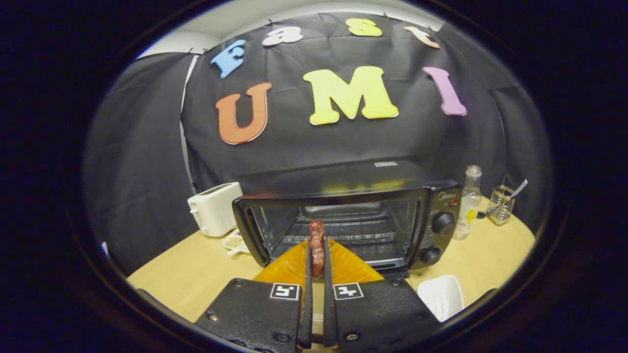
1. Looking at this photo, would you say point (227,165) is nearer to the camera than point (424,203)? True or false?
false
2. What's the depth of point (392,269) in this frame?
roughly 205 mm
3. i need the depth for point (284,164)
roughly 626 mm
4. distance camera point (296,102)
roughly 568 mm
5. What depth does the camera see point (200,240) at?
roughly 413 mm
6. How far away does point (351,113) sit from the point where this was shot?
roughly 542 mm
7. Tell me the distance between point (392,269) and point (200,240).
roughly 594 mm
